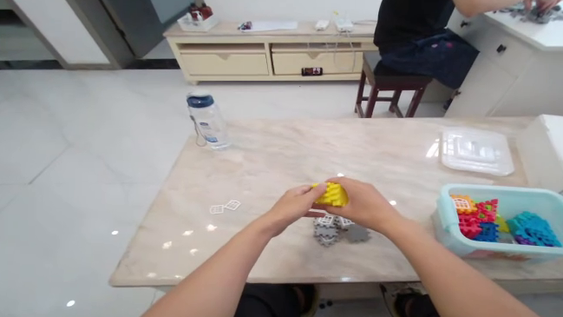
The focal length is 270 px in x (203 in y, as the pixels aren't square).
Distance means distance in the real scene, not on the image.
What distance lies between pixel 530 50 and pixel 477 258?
93.9 centimetres

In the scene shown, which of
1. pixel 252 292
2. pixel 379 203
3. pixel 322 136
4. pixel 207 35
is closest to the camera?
pixel 252 292

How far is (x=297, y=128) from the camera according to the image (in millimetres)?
934

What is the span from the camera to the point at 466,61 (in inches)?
45.16

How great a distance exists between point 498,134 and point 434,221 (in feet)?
1.719

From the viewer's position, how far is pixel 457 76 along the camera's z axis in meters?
1.198

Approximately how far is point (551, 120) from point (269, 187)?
0.806m

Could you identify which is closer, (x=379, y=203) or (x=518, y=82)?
(x=379, y=203)

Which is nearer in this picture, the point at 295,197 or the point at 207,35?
the point at 295,197

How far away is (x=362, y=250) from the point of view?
0.543 metres

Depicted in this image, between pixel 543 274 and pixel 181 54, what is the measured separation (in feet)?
7.339

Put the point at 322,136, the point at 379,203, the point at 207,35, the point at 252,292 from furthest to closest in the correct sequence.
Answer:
1. the point at 207,35
2. the point at 322,136
3. the point at 379,203
4. the point at 252,292

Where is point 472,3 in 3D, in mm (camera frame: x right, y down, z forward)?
(600, -637, 855)

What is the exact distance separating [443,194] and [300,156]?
415 mm

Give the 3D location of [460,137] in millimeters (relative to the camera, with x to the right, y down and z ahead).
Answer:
(575, -90, 830)

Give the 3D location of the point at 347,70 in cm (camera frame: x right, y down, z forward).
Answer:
(47.1, -80.2, 195.1)

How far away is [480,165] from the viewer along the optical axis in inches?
28.47

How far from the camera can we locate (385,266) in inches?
20.07

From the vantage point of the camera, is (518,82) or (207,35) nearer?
(518,82)

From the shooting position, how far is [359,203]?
0.428 m

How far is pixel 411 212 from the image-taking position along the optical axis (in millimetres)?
607

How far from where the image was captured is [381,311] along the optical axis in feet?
2.670

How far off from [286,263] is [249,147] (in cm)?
47.5
